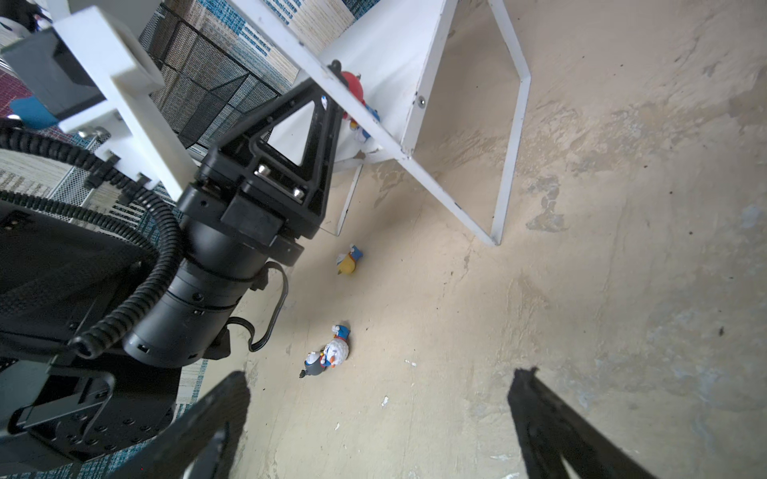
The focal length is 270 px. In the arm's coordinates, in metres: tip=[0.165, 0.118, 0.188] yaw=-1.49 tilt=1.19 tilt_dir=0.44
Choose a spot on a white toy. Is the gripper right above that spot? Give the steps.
White toy: pixel (336, 352)
Going straight down, the gripper lands at: (533, 408)
Error right in the picture ≈ -0.207 m
Error up in the picture ≈ 0.064 m
Picture right, in the arm's axes = (cos(yaw), sin(yaw)) = (cos(-1.49), sin(-1.49)) = (0.081, -0.997)
Picture up, in the arm's axes = (-sin(yaw), cos(yaw)) = (0.997, 0.081)
Move = error right * picture right + error up * picture up = -0.207 * (0.081, -0.997) + 0.064 * (0.997, 0.081) = (0.047, 0.212) m
Target = tip + move = (0.165, 0.118) + (0.047, 0.212) = (0.212, 0.330) m
Length of the move = sqrt(0.047^2 + 0.212^2) = 0.217 m
Lined up (within 0.02 m)? 0.217 >= 0.02, so no
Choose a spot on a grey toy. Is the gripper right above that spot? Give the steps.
Grey toy: pixel (312, 367)
Going straight down, the gripper lands at: (533, 408)
Error right in the picture ≈ -0.255 m
Error up in the picture ≈ 0.054 m
Picture right, in the arm's axes = (cos(yaw), sin(yaw)) = (cos(-1.49), sin(-1.49)) = (0.081, -0.997)
Picture up, in the arm's axes = (-sin(yaw), cos(yaw)) = (0.997, 0.081)
Move = error right * picture right + error up * picture up = -0.255 * (0.081, -0.997) + 0.054 * (0.997, 0.081) = (0.033, 0.259) m
Target = tip + move = (0.165, 0.118) + (0.033, 0.259) = (0.198, 0.377) m
Length of the move = sqrt(0.033^2 + 0.259^2) = 0.261 m
Lined up (within 0.02 m)? 0.261 >= 0.02, so no
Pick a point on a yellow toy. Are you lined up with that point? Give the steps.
Yellow toy: pixel (350, 262)
Going straight down, the gripper lands at: (533, 408)
Error right in the picture ≈ -0.191 m
Error up in the picture ≈ 0.181 m
Picture right, in the arm's axes = (cos(yaw), sin(yaw)) = (cos(-1.49), sin(-1.49)) = (0.081, -0.997)
Picture up, in the arm's axes = (-sin(yaw), cos(yaw)) = (0.997, 0.081)
Move = error right * picture right + error up * picture up = -0.191 * (0.081, -0.997) + 0.181 * (0.997, 0.081) = (0.165, 0.205) m
Target = tip + move = (0.165, 0.118) + (0.165, 0.205) = (0.330, 0.323) m
Length of the move = sqrt(0.165^2 + 0.205^2) = 0.263 m
Lined up (within 0.02 m)? 0.263 >= 0.02, so no
